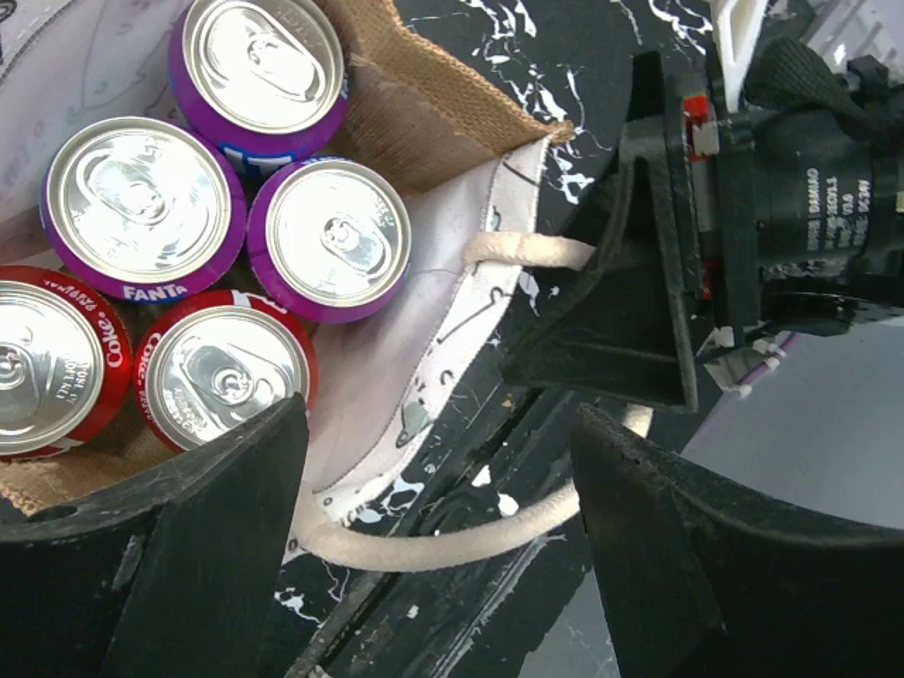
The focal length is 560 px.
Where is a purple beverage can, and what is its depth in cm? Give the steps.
Position in the image: (328, 222)
Edges: (329, 157), (329, 322)
Apparent span = 322 − 157 = 165 px
True span ≈ 6.1 cm
Depth = focal length × true span / apparent span = 560 × 6.1 / 165 = 20.7 cm
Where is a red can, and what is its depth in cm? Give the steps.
Position in the image: (64, 342)
Edges: (66, 276), (66, 449)
Apparent span = 449 − 276 = 173 px
True span ≈ 5.6 cm
Depth = focal length × true span / apparent span = 560 × 5.6 / 173 = 18.1 cm
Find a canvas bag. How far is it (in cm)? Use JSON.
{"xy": [428, 123], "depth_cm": 21.1}
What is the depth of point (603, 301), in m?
0.197
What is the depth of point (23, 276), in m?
0.171
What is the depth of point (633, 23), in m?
0.386
